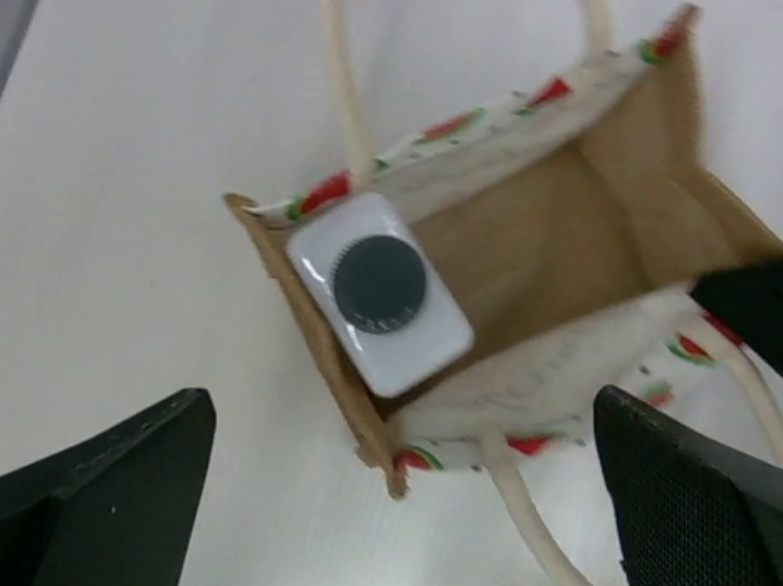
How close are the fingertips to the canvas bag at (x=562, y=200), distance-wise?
306 mm
